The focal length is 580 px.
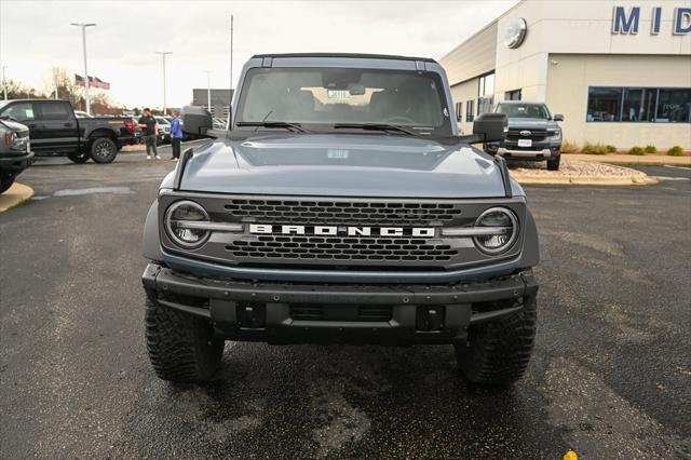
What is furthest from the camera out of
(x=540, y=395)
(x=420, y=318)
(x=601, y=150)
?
(x=601, y=150)

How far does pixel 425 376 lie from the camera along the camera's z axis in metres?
3.50

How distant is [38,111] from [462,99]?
34.1m

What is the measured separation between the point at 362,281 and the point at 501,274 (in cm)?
67

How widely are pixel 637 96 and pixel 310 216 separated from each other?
2558 centimetres

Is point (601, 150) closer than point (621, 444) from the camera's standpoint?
No

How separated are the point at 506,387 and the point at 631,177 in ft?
42.8

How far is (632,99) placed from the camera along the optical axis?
2428 cm

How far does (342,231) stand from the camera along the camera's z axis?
2578 mm

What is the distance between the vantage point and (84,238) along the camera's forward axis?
7418 millimetres

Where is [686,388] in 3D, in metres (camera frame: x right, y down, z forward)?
(1.97, 0.92, 3.34)

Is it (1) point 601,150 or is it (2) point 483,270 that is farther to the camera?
(1) point 601,150

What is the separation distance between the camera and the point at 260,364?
3.65m

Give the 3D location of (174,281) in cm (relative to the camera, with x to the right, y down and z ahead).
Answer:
(-78, 23, 262)

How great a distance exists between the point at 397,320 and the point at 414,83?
2271mm

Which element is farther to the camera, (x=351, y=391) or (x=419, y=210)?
(x=351, y=391)

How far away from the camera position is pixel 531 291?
2666mm

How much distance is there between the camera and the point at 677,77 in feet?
78.2

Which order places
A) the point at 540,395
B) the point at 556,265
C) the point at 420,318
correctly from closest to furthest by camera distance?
the point at 420,318, the point at 540,395, the point at 556,265

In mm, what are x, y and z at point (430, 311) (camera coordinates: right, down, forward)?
(376, 361, 2557)

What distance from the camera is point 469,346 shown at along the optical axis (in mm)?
3244

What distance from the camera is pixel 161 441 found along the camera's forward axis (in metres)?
2.75

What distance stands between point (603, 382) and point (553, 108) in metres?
22.8
